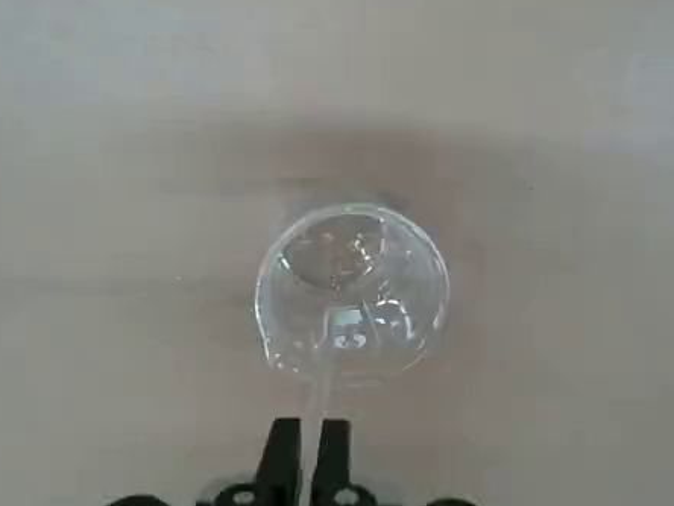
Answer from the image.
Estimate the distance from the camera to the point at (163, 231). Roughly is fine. 32 cm
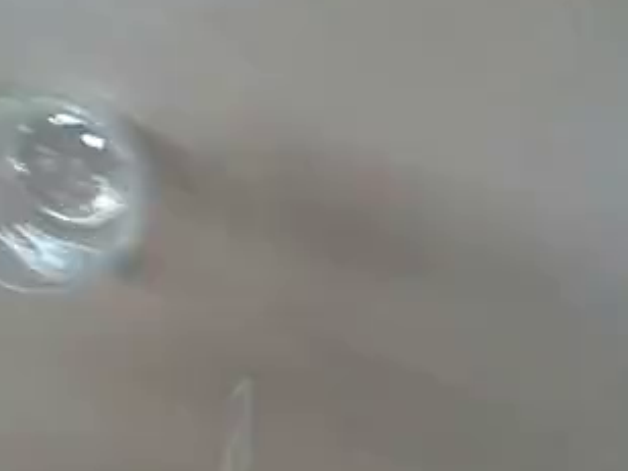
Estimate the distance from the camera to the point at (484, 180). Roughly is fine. 43 cm
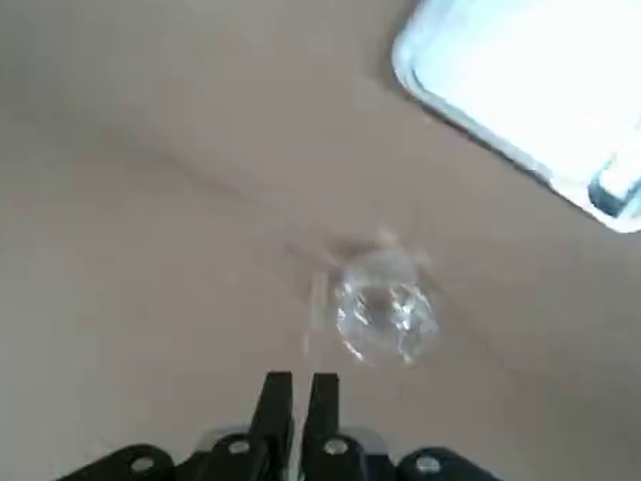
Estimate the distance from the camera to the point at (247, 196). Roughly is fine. 39 cm
